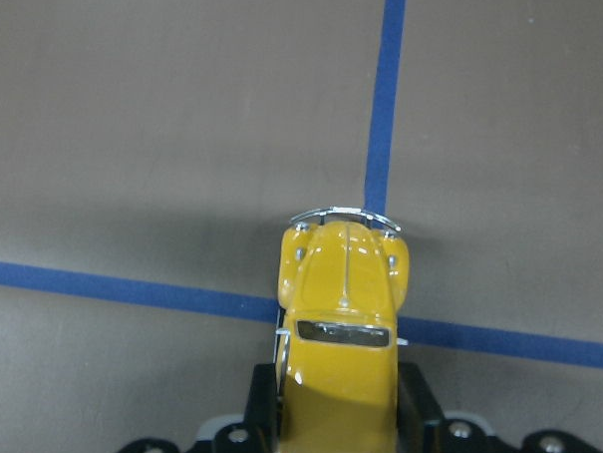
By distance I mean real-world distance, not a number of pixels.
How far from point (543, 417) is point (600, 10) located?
0.642 ft

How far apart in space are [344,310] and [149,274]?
9.8cm

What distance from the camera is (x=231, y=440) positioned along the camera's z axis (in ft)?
0.360

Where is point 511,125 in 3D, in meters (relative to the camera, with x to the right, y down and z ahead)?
(0.097, -0.047, 0.215)

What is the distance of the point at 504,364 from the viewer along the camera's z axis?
0.621 ft

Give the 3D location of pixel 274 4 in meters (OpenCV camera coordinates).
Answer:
(-0.014, -0.113, 0.235)

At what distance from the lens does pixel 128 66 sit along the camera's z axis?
229 mm

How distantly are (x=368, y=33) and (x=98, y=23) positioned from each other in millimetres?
137

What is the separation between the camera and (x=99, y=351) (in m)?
0.195

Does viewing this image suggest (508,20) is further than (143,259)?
Yes

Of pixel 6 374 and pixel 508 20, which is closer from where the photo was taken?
pixel 6 374

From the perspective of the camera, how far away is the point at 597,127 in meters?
0.214

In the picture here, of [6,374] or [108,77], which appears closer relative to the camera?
[6,374]

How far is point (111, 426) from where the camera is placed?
188 millimetres

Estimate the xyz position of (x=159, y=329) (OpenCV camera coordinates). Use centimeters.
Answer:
(-6.0, 4.4, 19.7)

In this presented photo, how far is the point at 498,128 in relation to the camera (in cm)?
21.5

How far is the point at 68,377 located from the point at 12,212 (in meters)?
0.081

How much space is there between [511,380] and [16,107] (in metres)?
0.258

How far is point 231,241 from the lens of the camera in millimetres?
205

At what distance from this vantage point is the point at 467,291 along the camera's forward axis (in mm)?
197

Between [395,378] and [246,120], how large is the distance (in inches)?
5.35
